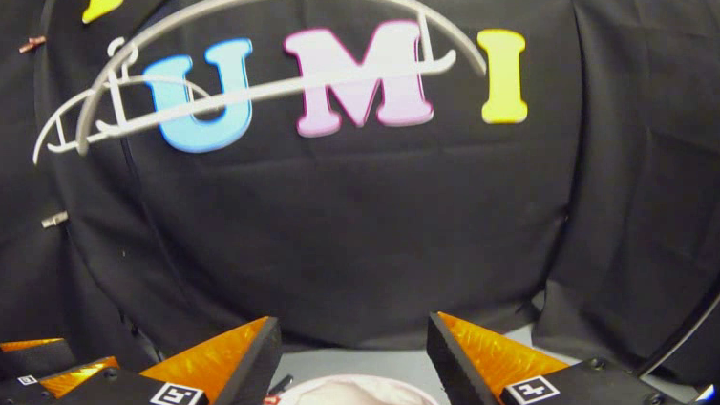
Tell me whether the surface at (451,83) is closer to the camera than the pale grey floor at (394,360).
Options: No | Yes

Yes

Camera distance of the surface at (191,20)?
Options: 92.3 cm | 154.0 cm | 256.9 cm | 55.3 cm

55.3 cm

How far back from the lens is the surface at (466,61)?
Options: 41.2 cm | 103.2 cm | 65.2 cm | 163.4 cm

65.2 cm

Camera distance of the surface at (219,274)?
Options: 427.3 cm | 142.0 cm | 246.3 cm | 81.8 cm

81.8 cm

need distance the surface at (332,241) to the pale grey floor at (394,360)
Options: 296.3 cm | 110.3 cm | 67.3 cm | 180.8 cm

67.3 cm

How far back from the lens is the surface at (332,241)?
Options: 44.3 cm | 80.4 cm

80.4 cm

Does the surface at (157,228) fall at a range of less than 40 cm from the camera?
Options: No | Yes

No

